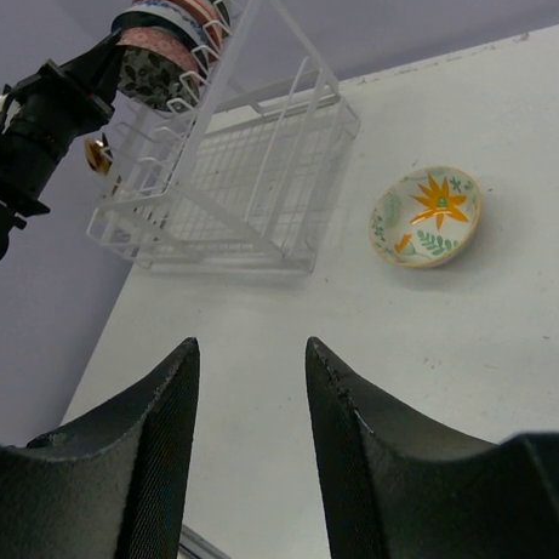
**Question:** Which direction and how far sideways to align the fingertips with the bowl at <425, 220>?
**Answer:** 0.192 metres to the right, more or less.

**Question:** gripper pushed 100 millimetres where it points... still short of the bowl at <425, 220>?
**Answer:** yes

